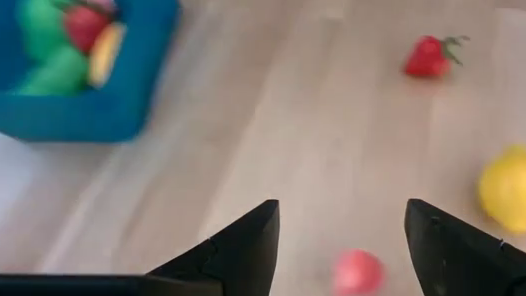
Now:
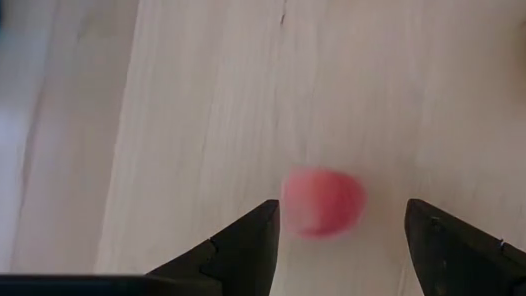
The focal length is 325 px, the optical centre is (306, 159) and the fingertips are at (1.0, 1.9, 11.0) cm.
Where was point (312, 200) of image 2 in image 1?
[351, 267]
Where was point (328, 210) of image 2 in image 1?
[362, 275]
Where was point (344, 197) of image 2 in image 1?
[371, 271]
